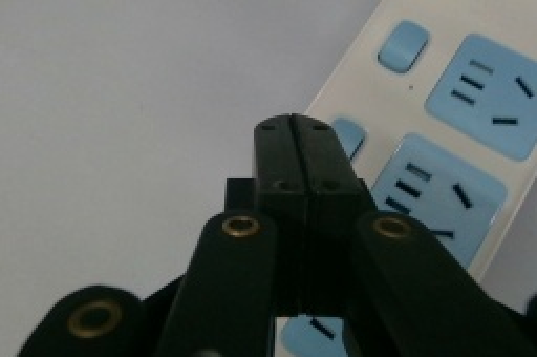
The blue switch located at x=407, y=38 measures 1.1 cm across.
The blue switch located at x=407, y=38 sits 15.2 cm from the camera.
